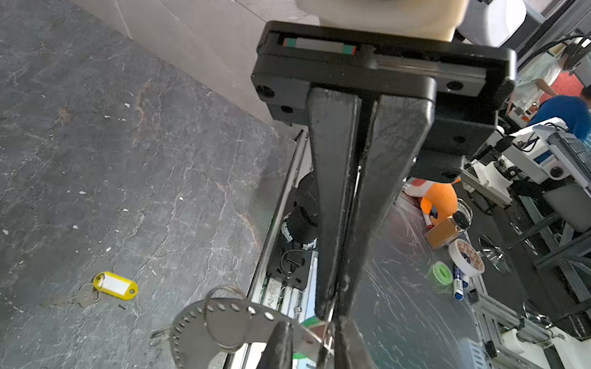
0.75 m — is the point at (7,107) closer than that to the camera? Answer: yes
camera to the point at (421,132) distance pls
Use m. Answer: 0.102 m
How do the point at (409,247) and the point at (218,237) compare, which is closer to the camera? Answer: the point at (218,237)
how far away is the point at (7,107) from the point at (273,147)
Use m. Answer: 0.435 m
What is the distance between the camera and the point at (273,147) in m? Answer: 0.695 m
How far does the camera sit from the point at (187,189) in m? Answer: 0.515 m
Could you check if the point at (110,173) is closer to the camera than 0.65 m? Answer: yes
